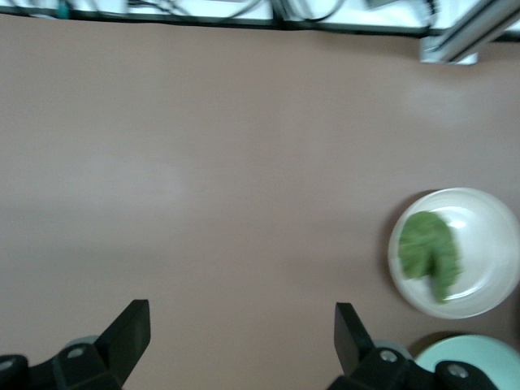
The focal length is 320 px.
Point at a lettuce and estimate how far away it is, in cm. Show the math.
Pixel: (428, 253)
Endpoints: (402, 229), (457, 274)
Size in pixels = √((457 − 402)² + (274 − 229)²) = 71 px
Physical size ≈ 10.5 cm
Distance from the camera = focal length × physical size ÷ size in pixels = 320 × 10.5 ÷ 71 = 47.3 cm
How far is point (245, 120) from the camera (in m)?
0.50
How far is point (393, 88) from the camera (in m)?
0.50
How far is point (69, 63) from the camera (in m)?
0.51
